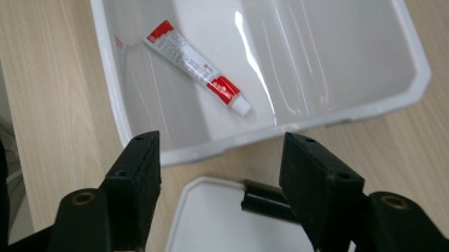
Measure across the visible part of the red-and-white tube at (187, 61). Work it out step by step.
True size ≈ 13.2 cm
Edge pixels: (154, 30), (244, 114)
Size in pixels = √((244 − 154)² + (114 − 30)²) = 123 px
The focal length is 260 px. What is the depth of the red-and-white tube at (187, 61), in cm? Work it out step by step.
Distance from the camera = focal length × true size ÷ size in pixels = 260 × 13.2 ÷ 123 = 27.9 cm
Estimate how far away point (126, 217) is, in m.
0.074
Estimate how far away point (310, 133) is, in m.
0.273
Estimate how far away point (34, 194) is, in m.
0.263
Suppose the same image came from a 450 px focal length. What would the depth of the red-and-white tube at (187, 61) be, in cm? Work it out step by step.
Distance from the camera = focal length × true size ÷ size in pixels = 450 × 13.2 ÷ 123 = 48.3 cm
